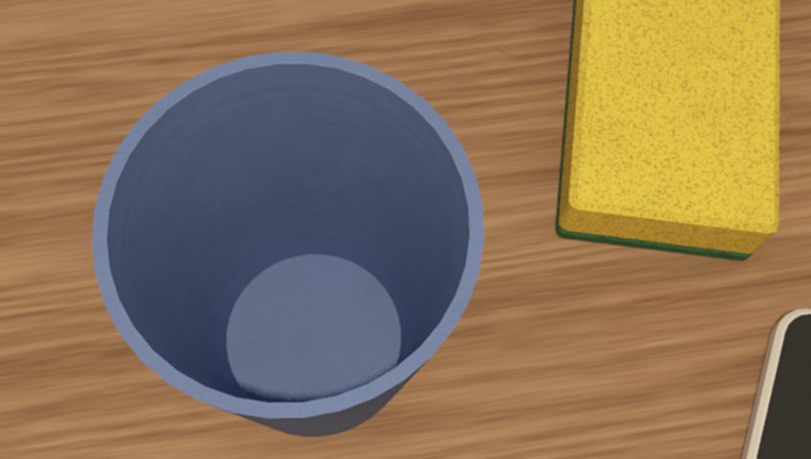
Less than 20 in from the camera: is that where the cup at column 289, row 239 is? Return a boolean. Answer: True
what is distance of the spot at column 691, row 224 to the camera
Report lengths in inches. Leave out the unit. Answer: 11.8
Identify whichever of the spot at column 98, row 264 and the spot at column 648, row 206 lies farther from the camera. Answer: spot at column 648, row 206
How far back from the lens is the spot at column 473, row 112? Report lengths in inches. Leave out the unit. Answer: 13.3
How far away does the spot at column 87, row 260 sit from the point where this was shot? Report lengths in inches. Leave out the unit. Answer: 12.5
